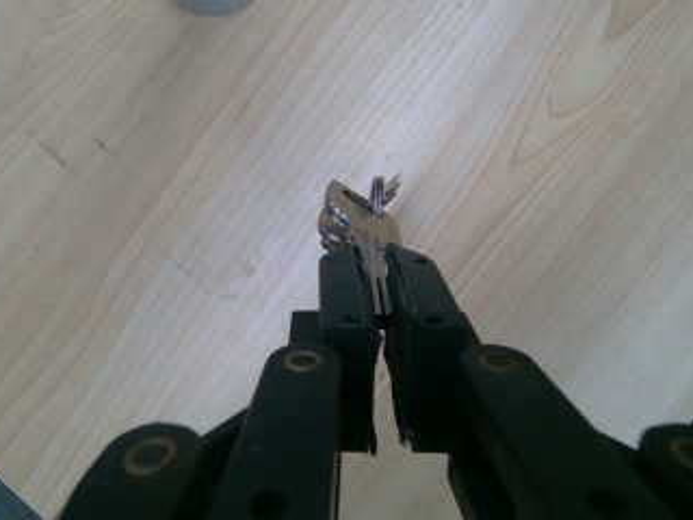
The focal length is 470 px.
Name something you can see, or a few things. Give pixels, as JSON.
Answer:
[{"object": "silver key", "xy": [358, 224]}]

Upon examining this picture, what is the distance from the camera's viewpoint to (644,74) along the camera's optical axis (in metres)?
0.217

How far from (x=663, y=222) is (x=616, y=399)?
0.082m

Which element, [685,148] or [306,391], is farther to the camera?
[685,148]

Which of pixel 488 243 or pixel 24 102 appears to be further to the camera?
pixel 24 102

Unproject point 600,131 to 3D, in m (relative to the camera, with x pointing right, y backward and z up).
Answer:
(0.115, -0.217, 0.058)

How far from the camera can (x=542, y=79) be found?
0.220m

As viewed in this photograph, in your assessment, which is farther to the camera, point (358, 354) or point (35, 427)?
point (35, 427)

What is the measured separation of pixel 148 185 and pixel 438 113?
5.79 inches

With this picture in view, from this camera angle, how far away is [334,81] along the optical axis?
8.95 inches

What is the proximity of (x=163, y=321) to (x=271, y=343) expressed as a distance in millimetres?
56

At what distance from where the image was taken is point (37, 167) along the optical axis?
0.238m

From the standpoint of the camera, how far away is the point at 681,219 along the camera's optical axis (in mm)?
213

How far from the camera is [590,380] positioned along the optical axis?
214mm

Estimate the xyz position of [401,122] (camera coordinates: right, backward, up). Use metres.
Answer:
(0.026, -0.224, 0.065)

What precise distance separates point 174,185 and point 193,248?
0.033 metres

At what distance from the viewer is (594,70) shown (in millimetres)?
218

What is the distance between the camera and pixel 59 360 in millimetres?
235
